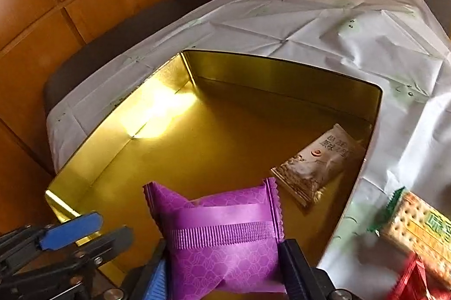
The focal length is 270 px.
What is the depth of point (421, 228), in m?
0.172
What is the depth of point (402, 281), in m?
0.145
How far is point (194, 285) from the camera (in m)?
0.092
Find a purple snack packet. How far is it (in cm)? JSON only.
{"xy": [220, 245], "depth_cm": 9.5}
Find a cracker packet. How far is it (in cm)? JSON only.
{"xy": [427, 240], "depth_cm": 16.4}
